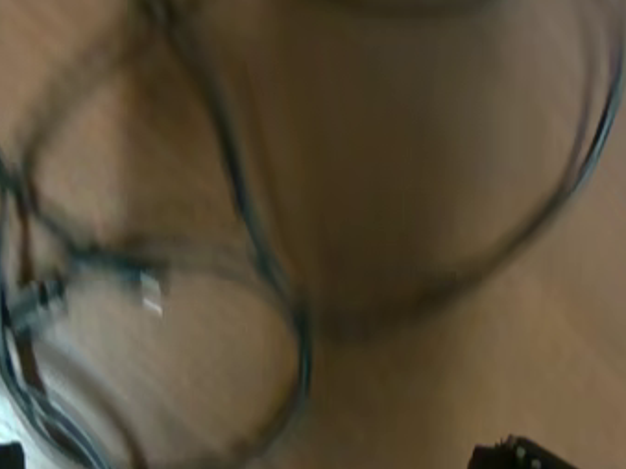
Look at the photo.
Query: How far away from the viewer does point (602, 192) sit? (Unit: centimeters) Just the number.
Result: 27.2
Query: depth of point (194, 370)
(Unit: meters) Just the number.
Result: 0.215
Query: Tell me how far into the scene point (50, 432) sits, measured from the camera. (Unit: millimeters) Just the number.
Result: 199
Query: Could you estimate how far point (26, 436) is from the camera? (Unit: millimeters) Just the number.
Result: 197
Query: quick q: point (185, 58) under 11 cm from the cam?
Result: no
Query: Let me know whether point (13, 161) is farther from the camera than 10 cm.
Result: yes
